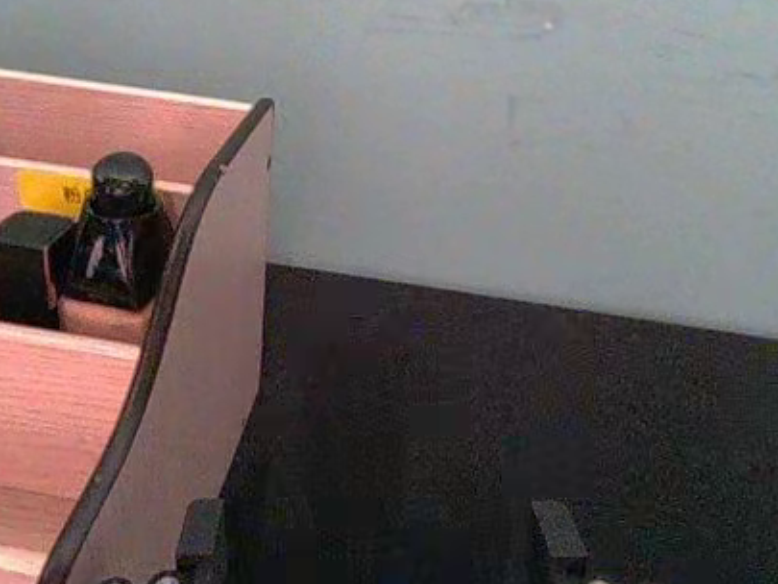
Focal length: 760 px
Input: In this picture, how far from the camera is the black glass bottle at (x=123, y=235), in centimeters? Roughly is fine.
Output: 21
